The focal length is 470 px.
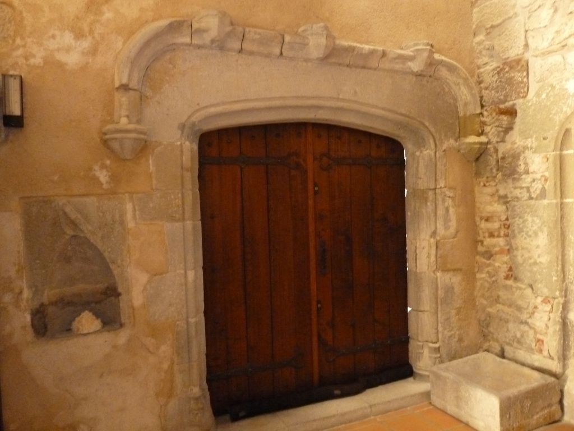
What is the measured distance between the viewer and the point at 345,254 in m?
3.23

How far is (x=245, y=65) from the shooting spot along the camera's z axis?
268 centimetres

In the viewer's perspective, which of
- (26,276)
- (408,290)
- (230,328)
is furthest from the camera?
(408,290)

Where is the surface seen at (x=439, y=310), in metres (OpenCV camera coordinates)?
(1.07, 0.66, 3.30)

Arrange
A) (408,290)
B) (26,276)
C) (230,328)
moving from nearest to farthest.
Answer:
(26,276)
(230,328)
(408,290)

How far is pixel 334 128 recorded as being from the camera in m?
3.21

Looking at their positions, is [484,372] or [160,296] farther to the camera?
[484,372]

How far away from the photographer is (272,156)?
3.00 meters

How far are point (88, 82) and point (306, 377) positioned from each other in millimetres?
2215

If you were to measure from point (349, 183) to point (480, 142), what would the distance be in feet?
3.17

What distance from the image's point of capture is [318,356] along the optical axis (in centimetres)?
318

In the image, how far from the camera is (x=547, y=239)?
2988mm

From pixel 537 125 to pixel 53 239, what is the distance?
2912 mm

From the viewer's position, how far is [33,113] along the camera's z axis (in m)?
2.25

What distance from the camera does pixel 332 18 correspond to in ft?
9.60

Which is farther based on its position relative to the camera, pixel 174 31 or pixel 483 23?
pixel 483 23

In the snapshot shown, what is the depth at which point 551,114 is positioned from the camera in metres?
2.92

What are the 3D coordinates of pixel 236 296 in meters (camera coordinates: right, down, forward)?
(-0.31, 0.50, 2.92)

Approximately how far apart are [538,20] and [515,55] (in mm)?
239

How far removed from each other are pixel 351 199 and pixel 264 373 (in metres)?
1.28

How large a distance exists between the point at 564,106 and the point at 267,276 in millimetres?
2079

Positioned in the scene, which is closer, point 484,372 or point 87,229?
point 87,229

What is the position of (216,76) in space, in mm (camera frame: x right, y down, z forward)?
(-392, -767, 2613)
